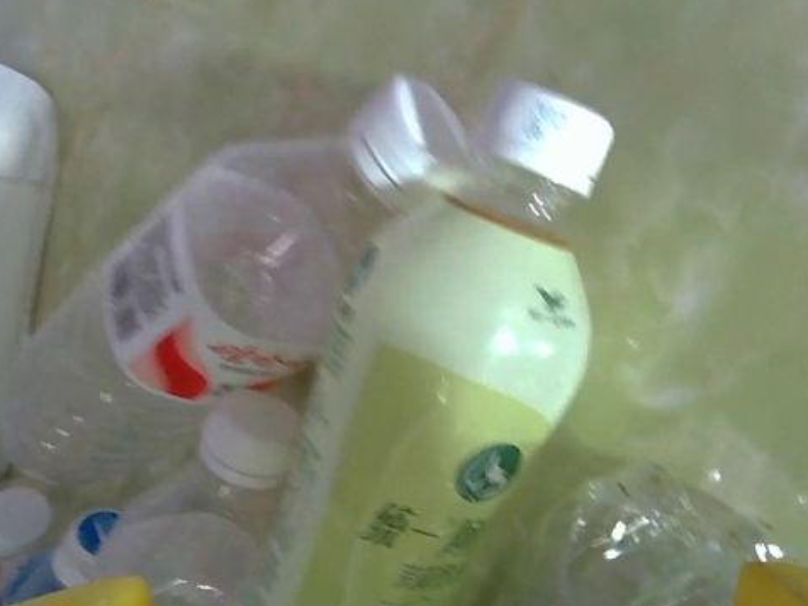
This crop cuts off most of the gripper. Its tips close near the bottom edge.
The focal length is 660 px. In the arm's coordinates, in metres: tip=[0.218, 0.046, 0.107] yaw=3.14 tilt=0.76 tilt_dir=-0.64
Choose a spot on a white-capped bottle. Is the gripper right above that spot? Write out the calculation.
White-capped bottle: pixel (454, 362)
Spot straight below the gripper: (669, 479)
Error right in the picture ~ -0.027 m
Error up in the picture ~ 0.032 m
Picture right, in the arm's axes = (cos(yaw), sin(yaw)) = (cos(3.14), sin(3.14)) = (-1.000, 0.002)
Picture up, in the arm's axes = (-sin(yaw), cos(yaw)) = (-0.002, -1.000)
Move = error right * picture right + error up * picture up = -0.027 * (-1.000, 0.002) + 0.032 * (-0.002, -1.000) = (0.027, -0.032) m
Goal = tip + move = (0.218, 0.046) + (0.027, -0.032) = (0.245, 0.014) m
Distance to move = sqrt(0.027**2 + (-0.032)**2) = 0.042 m
Lined up (within 0.02 m)? 0.042 >= 0.02, so no
